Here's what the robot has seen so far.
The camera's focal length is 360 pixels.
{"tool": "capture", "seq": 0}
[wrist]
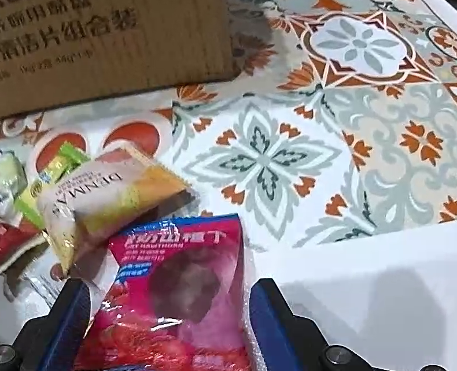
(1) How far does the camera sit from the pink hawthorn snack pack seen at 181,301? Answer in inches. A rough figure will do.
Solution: 4in
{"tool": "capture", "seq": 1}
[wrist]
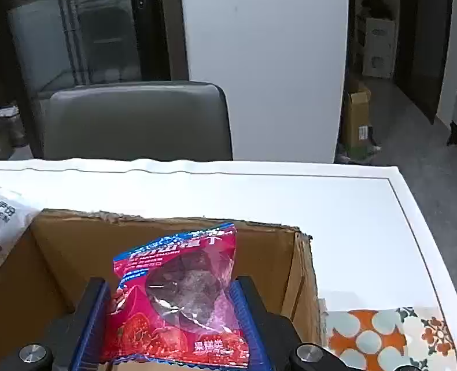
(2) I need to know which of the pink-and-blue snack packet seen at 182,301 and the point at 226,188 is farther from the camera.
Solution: the point at 226,188
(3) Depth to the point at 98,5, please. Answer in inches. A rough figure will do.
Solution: 48in
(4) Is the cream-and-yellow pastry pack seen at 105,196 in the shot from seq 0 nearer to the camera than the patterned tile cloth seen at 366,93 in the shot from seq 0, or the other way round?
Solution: the cream-and-yellow pastry pack
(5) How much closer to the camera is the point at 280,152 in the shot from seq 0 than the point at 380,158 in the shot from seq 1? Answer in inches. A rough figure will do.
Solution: 72in
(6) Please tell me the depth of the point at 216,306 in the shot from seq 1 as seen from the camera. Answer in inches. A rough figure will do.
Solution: 4in
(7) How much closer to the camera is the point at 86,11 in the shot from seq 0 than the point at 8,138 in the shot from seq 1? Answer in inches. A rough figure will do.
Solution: 74in
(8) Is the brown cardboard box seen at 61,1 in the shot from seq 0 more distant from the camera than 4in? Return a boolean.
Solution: true
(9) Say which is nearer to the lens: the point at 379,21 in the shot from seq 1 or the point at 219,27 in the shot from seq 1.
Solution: the point at 219,27 in the shot from seq 1
